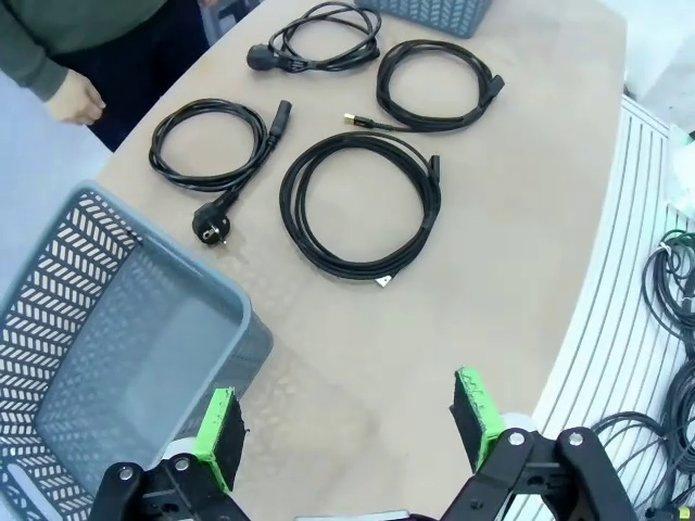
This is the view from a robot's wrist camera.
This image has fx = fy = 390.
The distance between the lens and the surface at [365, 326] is 0.378 m.
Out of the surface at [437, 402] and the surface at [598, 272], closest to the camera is the surface at [437, 402].
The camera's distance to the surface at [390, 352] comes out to 0.371 m.
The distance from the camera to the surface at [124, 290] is 0.389 m.
